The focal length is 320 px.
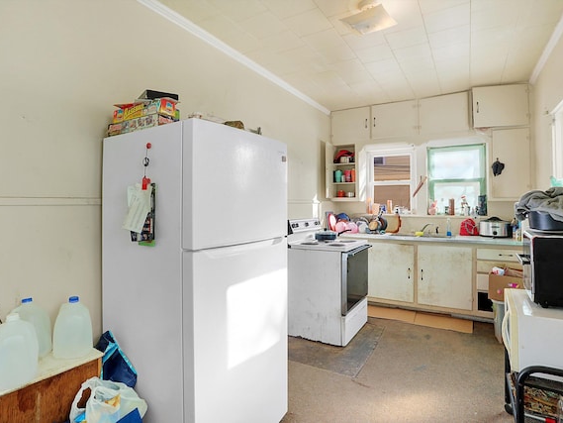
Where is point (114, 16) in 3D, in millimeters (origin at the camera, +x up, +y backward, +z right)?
(1143, -1850, -981)

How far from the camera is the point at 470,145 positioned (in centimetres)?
407

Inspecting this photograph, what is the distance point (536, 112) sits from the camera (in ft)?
11.2

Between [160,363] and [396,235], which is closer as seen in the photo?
[160,363]

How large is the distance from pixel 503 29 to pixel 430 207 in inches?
89.5

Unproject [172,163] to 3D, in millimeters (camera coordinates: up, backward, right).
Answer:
(208, -1379, -475)

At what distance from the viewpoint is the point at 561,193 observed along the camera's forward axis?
1.66 metres

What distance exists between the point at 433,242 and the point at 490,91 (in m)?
1.86

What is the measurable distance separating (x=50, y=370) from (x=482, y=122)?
4447 mm

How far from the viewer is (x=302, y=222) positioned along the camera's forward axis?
3834mm

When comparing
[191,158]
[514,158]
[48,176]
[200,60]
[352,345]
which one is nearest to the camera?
[191,158]

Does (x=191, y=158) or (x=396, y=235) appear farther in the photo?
(x=396, y=235)

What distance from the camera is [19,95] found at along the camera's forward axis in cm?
146

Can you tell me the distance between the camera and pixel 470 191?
163 inches

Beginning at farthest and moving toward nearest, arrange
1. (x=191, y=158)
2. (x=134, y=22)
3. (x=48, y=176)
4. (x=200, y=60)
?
(x=200, y=60)
(x=134, y=22)
(x=48, y=176)
(x=191, y=158)

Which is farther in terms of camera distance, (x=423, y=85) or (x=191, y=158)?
(x=423, y=85)

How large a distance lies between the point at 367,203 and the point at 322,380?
2.87 m

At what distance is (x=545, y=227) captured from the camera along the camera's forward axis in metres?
1.66

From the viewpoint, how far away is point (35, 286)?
59.7 inches

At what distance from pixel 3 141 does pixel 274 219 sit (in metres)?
1.33

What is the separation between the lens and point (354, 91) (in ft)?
12.8

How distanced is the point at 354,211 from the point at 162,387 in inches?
150

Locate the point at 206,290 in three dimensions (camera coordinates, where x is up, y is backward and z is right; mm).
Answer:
(-345, -1377, -328)
